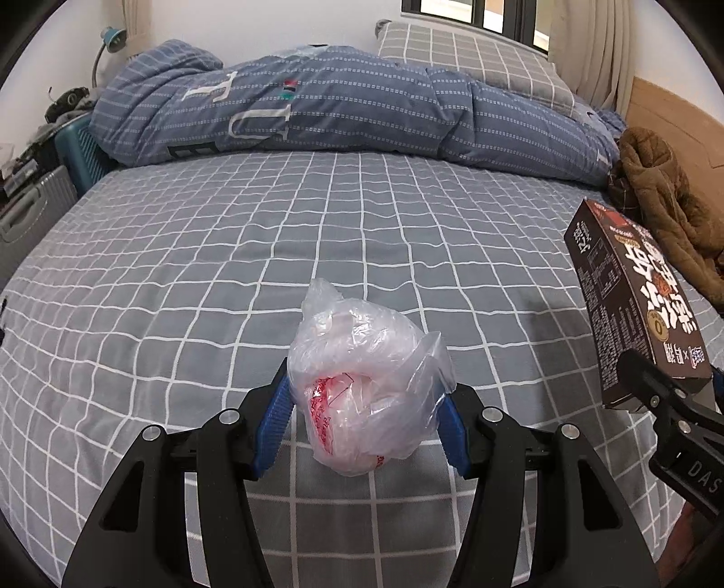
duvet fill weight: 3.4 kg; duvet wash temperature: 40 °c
Input: Under 9 in from the camera, pixel (245, 114)?
Output: no
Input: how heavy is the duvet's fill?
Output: the duvet's fill weighs 3.4 kg.
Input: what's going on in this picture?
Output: a black gripper with blue pads is around a crumpled plastic bag over a bed, with a folded duvet and a pillow at the far end and another gripper holding a box on the right.
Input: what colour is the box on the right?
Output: it's mostly dark brown.
Input: Camera distance of the checked bedsheet seen at (190, 271)? Use a full sentence.
Output: The camera is separated from the checked bedsheet seen at (190, 271) by 10.3 in.
Input: Order the crumpled plastic bag seen at (369, 388) and pixel (454, 288) by distance to the camera: which is closest? Use a full sentence.
Output: Between pixel (454, 288) and the crumpled plastic bag seen at (369, 388), the nearer to the camera turns out to be the crumpled plastic bag seen at (369, 388).
